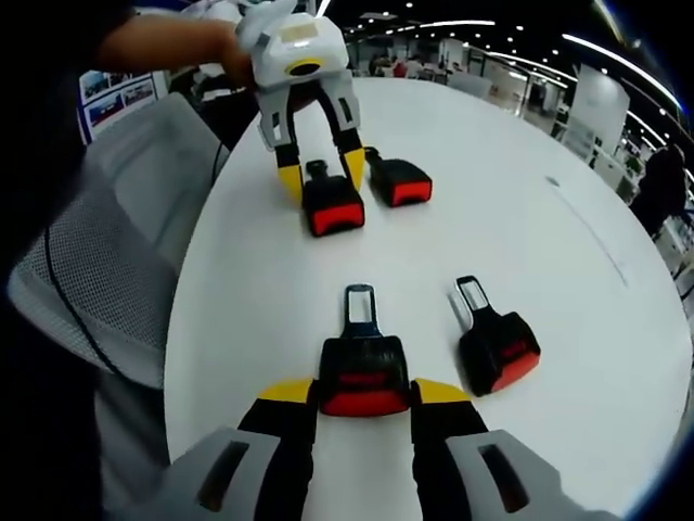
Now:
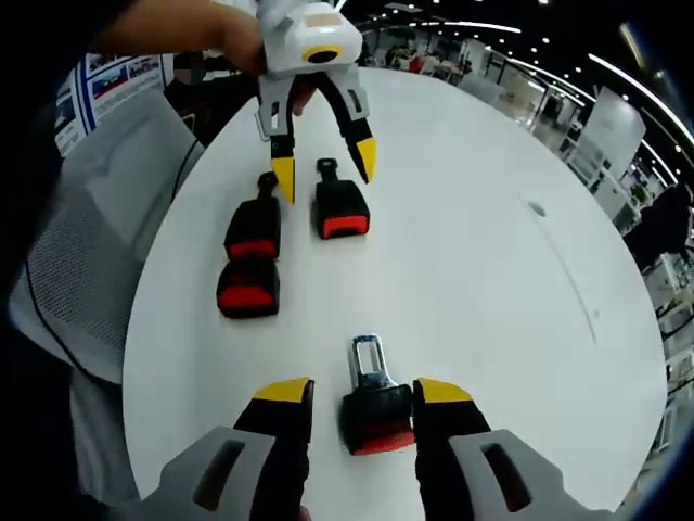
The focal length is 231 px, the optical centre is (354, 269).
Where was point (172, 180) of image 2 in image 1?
[202, 180]
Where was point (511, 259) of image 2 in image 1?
[544, 220]
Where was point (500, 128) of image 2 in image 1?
[498, 119]
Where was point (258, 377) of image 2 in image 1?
hidden
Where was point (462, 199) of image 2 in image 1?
[491, 175]
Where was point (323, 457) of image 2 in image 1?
hidden
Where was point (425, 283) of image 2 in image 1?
[489, 240]
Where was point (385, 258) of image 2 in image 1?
[450, 223]
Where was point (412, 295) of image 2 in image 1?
[482, 250]
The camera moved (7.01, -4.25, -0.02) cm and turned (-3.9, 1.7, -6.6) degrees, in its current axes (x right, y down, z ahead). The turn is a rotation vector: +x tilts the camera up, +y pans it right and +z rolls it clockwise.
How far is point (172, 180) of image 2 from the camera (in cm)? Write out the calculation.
Match in image 1: (202, 180)
Lens distortion: too large to triangulate
Depth by eye ≈ 27.8 cm
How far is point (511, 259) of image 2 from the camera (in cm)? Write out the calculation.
Match in image 1: (544, 220)
Lens distortion: too large to triangulate
Depth by eye ≈ 24.2 cm
